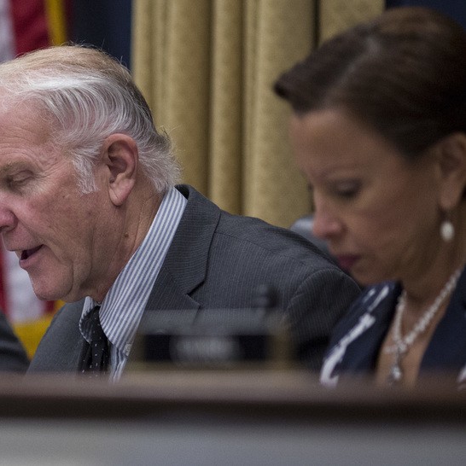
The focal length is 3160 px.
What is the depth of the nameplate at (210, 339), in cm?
246.3
